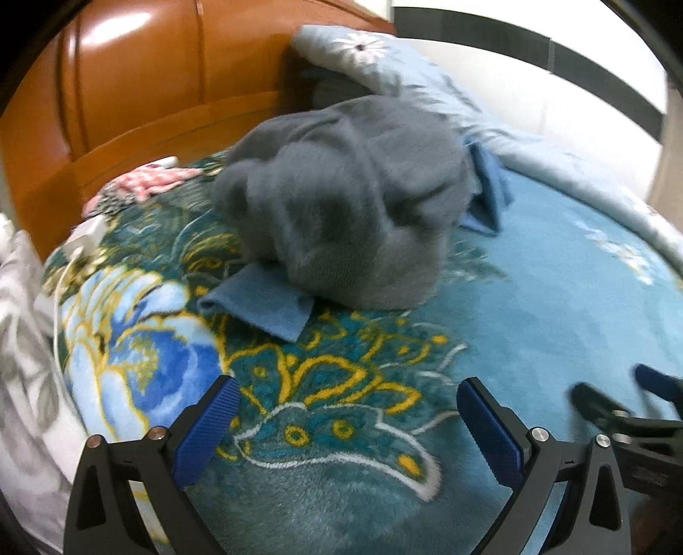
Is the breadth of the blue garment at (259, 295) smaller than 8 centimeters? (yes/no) yes
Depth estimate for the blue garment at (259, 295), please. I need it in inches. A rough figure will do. Looks like 5 inches.
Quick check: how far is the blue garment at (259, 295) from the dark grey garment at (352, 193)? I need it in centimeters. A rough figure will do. 7 centimeters
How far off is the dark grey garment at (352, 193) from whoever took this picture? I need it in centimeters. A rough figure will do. I'd estimate 9 centimeters.
